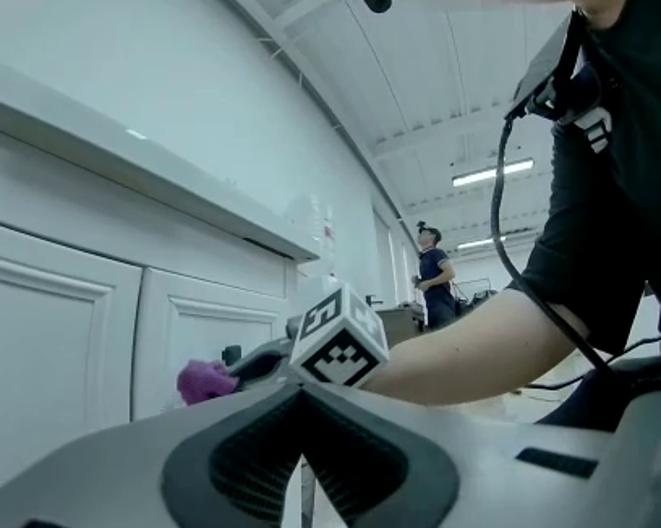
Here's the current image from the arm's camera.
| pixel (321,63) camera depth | 1.98 m |
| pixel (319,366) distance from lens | 0.20 m |
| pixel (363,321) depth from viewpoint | 0.22 m |
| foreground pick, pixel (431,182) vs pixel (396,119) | Pixel (396,119) |
